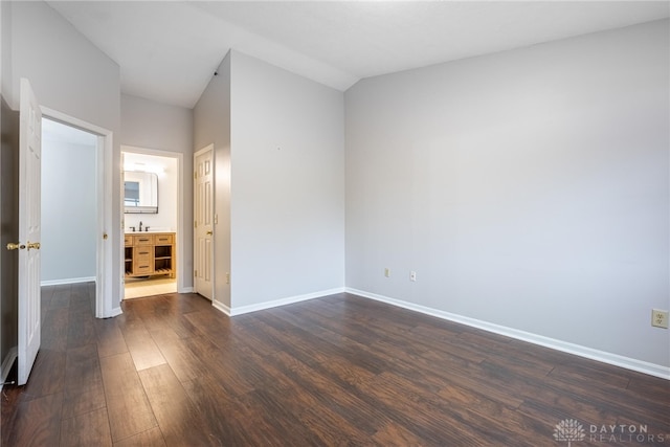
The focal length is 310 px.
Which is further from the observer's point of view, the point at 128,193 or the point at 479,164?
the point at 128,193

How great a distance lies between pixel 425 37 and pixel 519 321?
2.85m

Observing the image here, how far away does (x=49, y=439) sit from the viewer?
1.61m

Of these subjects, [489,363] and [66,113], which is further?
[66,113]

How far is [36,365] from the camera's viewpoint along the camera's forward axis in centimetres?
239

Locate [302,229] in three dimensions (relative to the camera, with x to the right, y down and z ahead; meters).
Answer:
(-0.45, 0.08, 4.26)

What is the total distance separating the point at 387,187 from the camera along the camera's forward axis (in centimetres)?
411

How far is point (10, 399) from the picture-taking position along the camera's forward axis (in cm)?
195

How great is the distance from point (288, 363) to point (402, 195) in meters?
2.39

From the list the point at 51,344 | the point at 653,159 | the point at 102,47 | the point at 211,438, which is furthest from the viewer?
the point at 102,47

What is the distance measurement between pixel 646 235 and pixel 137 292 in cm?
591

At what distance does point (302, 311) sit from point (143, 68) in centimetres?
349

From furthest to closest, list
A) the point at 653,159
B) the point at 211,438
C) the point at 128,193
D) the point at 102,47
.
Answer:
1. the point at 128,193
2. the point at 102,47
3. the point at 653,159
4. the point at 211,438

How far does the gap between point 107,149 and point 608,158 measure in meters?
4.85

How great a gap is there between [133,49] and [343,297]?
3.89m

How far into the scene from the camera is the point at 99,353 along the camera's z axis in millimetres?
2639

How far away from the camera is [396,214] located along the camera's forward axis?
13.2 ft

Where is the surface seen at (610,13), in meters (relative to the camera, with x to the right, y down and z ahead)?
(2.02, -1.54, 2.31)

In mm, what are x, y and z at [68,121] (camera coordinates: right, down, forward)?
(-2542, -969, 3004)

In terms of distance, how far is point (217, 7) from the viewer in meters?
2.82

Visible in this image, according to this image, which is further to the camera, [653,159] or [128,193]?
[128,193]

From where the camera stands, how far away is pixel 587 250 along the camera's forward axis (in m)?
2.61

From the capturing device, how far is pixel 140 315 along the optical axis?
143 inches
